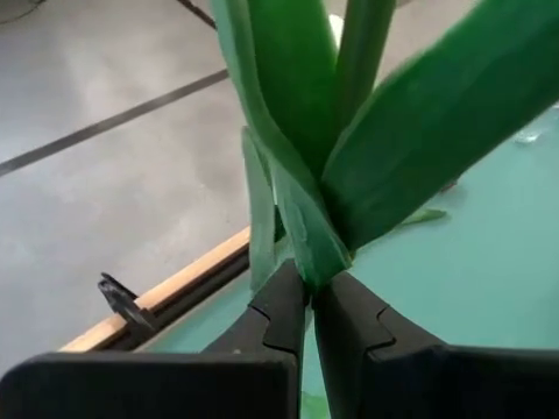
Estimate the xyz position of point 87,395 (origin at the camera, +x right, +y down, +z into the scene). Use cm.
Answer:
(-1.8, 1.8, 3.5)

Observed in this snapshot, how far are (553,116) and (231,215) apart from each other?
116.7cm

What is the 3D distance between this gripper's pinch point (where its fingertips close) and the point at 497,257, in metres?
0.447

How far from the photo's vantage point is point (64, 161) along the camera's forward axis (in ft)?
5.413

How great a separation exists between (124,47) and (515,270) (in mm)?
2347

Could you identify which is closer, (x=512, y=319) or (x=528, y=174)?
(x=512, y=319)

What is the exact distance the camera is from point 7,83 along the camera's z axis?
75.95 inches

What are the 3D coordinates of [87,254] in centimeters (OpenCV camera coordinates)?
(-71.8, 16.8, 139.7)

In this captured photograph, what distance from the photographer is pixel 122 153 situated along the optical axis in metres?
1.705

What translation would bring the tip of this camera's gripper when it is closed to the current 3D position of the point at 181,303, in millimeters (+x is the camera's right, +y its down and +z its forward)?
(-111, 77, 280)

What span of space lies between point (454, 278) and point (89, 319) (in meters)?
1.210

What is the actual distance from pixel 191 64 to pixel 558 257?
2.066m

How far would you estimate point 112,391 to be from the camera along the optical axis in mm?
35

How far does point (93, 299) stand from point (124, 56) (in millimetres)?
1478

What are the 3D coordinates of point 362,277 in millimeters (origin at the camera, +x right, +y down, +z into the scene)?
(96, 79, 438)

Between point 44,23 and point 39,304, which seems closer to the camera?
point 39,304

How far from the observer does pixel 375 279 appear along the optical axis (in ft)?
1.433

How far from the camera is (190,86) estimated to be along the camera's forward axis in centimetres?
202.0

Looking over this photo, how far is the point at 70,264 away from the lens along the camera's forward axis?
1365 mm

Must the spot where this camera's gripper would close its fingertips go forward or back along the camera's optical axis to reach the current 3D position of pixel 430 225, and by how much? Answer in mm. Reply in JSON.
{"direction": "forward", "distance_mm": 380}

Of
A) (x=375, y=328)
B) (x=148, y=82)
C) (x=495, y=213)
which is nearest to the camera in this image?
(x=375, y=328)

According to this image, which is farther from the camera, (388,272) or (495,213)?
(495,213)

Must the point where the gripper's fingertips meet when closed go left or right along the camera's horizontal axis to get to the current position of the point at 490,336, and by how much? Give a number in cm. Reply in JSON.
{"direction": "right", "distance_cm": 22.0}

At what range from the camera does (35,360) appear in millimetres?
34

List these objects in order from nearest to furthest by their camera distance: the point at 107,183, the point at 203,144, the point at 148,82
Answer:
the point at 107,183, the point at 203,144, the point at 148,82

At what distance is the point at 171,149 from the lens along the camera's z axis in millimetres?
1739

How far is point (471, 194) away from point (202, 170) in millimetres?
1317
